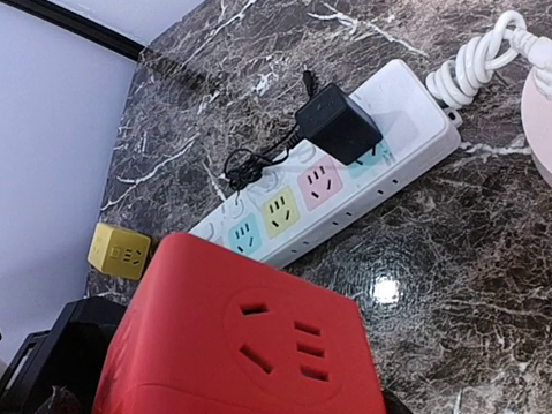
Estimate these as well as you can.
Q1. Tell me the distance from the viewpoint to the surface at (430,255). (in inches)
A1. About 9.8 inches from the camera.

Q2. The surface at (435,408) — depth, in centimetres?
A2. I'd say 21.2 centimetres.

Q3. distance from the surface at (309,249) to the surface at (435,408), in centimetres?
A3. I get 15.3 centimetres.

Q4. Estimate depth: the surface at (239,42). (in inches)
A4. Around 19.0 inches.

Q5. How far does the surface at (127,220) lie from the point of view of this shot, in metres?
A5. Roughly 0.567 metres from the viewpoint.

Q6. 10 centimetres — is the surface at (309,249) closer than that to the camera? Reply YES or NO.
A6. NO

